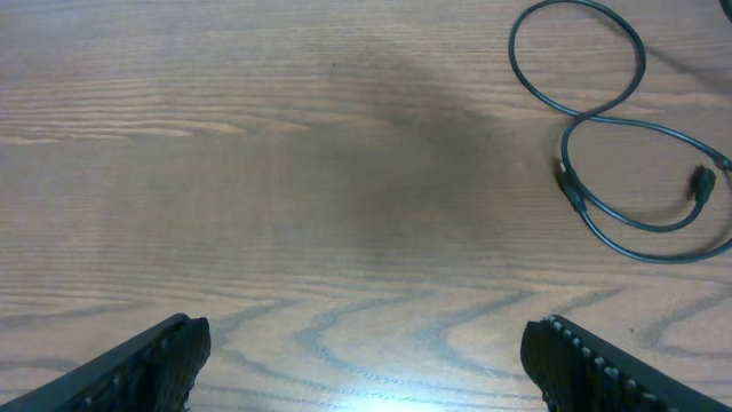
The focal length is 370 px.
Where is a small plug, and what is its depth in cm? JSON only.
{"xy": [702, 177], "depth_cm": 35.9}
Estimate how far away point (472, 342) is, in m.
0.331
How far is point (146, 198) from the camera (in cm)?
39.2
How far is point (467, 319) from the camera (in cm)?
33.7
